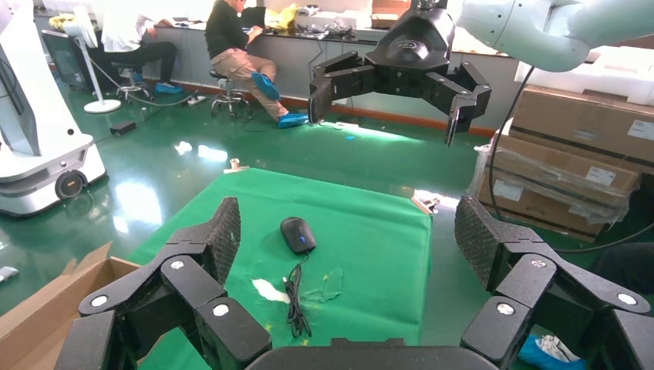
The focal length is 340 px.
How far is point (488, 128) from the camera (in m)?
2.556
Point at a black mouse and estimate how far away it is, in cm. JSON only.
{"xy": [297, 233], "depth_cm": 69.2}
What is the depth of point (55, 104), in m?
1.666
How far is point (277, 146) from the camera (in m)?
2.456
